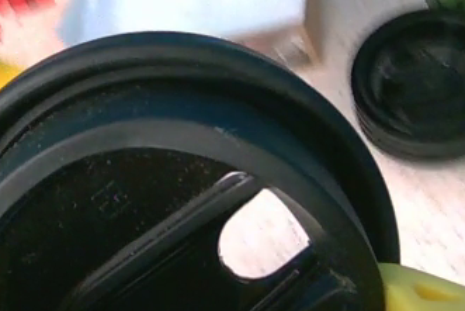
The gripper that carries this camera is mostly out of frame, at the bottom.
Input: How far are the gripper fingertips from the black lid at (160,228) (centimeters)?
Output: The fingertips are 1.8 centimeters from the black lid at (160,228).
